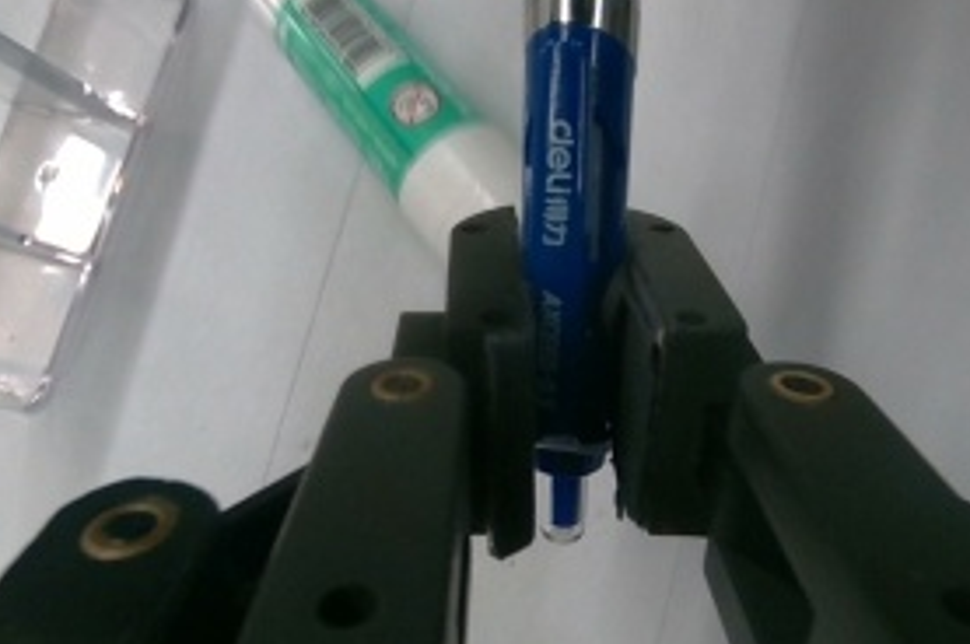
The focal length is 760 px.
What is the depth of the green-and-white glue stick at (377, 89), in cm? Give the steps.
True size: about 2.2 cm
Edges: (341, 120), (421, 52)
Size in pixels = sqrt((421 - 341)^2 + (120 - 52)^2) = 105 px
Depth = focal length * true size / size in pixels = 760 * 2.2 / 105 = 15.9 cm
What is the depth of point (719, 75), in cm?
15.5
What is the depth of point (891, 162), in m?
0.140
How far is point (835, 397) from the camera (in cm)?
7.7
